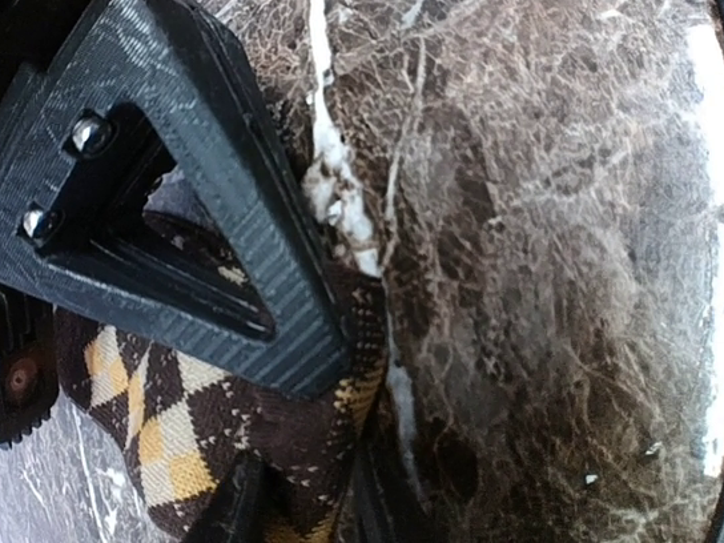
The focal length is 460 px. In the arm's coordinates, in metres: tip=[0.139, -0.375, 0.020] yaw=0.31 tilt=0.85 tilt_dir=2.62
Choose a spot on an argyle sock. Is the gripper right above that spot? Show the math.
Argyle sock: at (172, 423)
Spot straight below the gripper: (309, 466)
Error right in the picture ≈ -0.049 m
Error up in the picture ≈ 0.002 m
Picture right, in the arm's axes = (cos(yaw), sin(yaw)) = (cos(0.31), sin(0.31)) = (0.952, 0.305)
Picture up, in the arm's axes = (-sin(yaw), cos(yaw)) = (-0.305, 0.952)
Move = error right × picture right + error up × picture up = -0.049 × (0.952, 0.305) + 0.002 × (-0.305, 0.952) = (-0.047, -0.013) m
Goal = tip + move = (0.139, -0.375) + (-0.047, -0.013) = (0.092, -0.388) m
Distance to move = √((-0.047)² + (-0.013)²) = 0.049 m
Lined up (within 0.02 m)? 0.049 ≥ 0.02, so no
